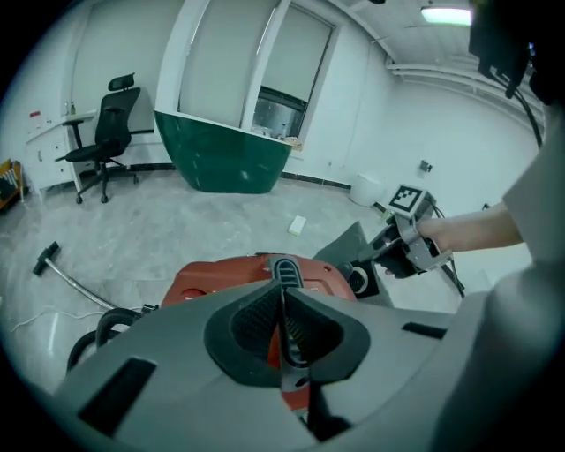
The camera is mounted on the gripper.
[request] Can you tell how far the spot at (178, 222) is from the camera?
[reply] roughly 73.0 centimeters
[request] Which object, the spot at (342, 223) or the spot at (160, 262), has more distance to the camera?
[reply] the spot at (342, 223)
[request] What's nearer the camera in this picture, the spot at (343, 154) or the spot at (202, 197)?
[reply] the spot at (202, 197)
